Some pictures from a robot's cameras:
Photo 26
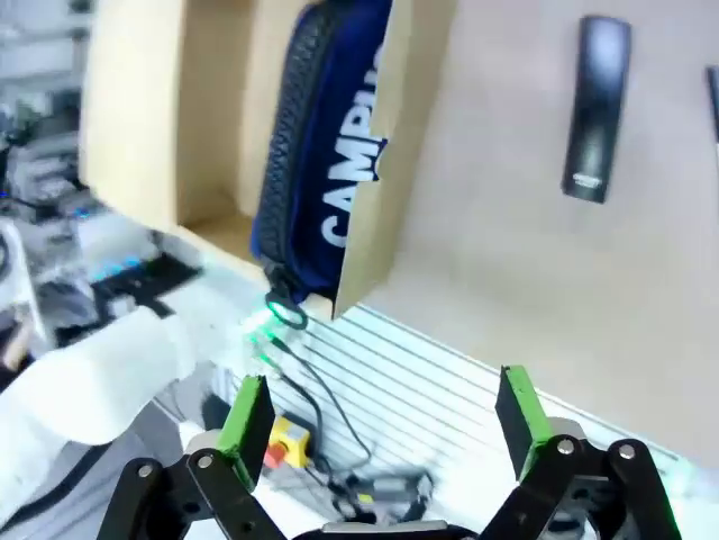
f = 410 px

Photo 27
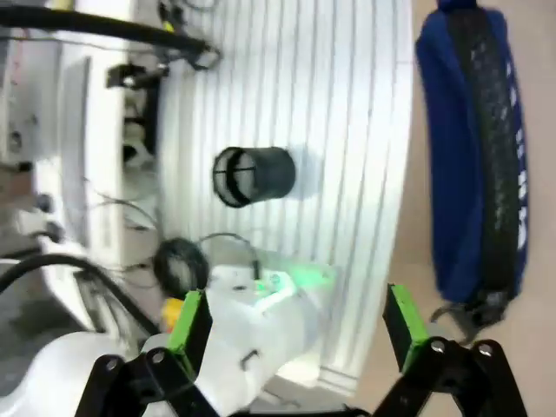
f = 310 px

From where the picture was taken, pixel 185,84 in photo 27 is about 55.8 centimetres away.
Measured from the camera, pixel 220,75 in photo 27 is 51.4 centimetres away.
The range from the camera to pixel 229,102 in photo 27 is 51.2 centimetres.
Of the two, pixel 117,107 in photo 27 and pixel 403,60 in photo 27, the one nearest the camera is pixel 403,60 in photo 27.
